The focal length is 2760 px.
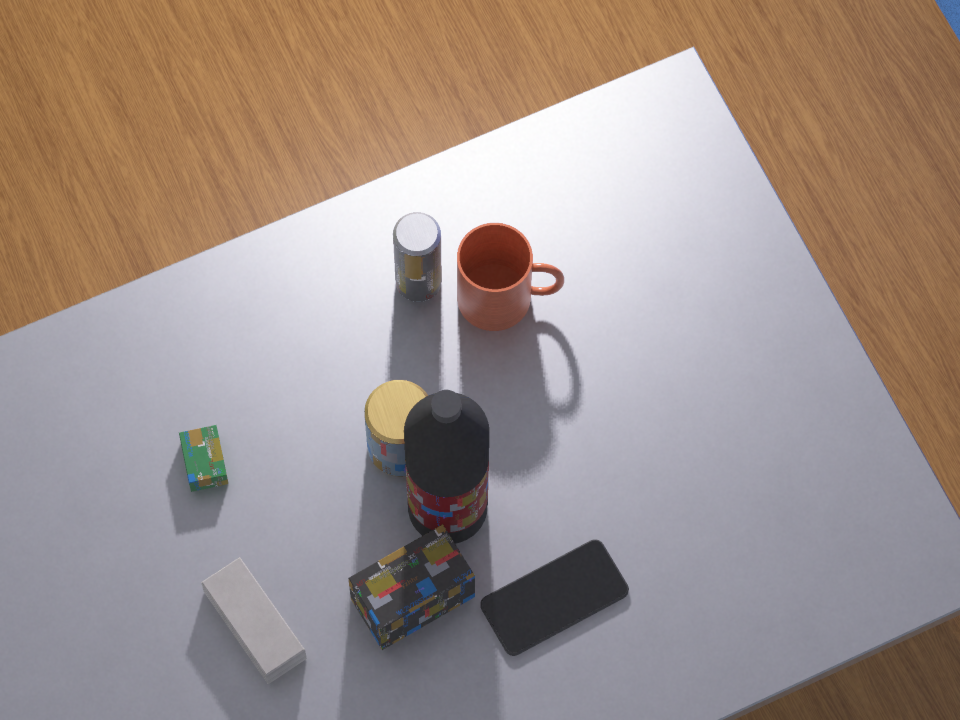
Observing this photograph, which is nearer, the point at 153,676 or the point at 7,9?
the point at 153,676

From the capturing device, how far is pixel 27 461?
10.043ft

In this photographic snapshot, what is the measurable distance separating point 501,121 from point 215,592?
118.7 cm

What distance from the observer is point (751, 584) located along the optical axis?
3.012 m

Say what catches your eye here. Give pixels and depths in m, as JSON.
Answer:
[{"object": "block", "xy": [254, 620], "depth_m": 2.955}, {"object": "box", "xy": [203, 458], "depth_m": 3.033}]

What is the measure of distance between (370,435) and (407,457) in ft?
0.451

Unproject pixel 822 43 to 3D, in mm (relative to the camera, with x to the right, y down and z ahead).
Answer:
(495, -458, 3998)

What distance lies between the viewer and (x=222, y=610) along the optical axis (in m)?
2.959

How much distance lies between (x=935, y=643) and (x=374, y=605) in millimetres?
1033

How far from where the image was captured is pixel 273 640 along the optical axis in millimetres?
2947

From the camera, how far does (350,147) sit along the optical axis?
12.895 ft

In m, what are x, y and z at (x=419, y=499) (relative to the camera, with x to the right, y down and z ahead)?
(-0.064, 0.147, 2.923)

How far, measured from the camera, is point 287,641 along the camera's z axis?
2.947 m

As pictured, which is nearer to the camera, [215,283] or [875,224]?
[215,283]

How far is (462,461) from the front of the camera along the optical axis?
110.53 inches

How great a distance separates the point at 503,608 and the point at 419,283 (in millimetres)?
378

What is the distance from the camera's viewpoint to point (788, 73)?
3.980 metres
